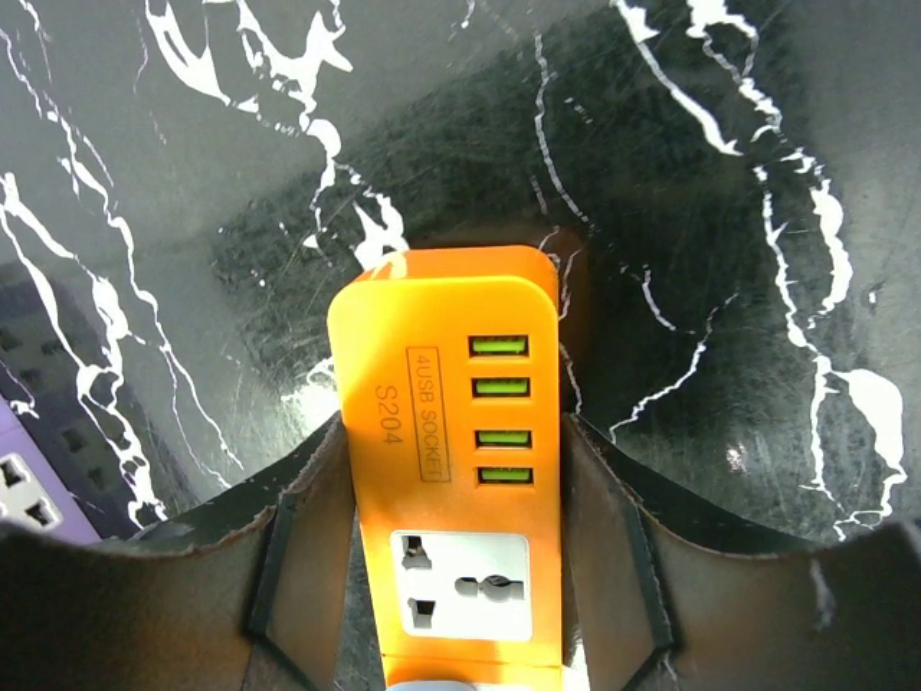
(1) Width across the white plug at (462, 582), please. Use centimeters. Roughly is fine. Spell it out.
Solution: Three centimetres.
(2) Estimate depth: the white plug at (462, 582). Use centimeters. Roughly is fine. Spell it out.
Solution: Fourteen centimetres.
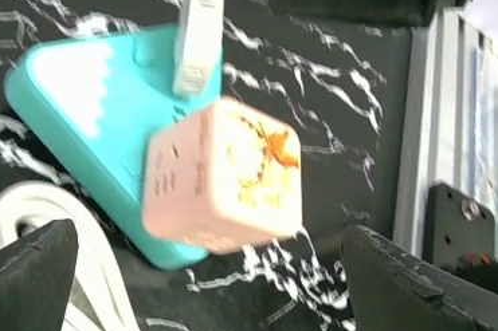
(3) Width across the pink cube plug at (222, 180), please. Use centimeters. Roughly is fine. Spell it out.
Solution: Eight centimetres.
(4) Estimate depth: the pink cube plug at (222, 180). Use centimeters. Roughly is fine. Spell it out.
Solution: Twenty-two centimetres.
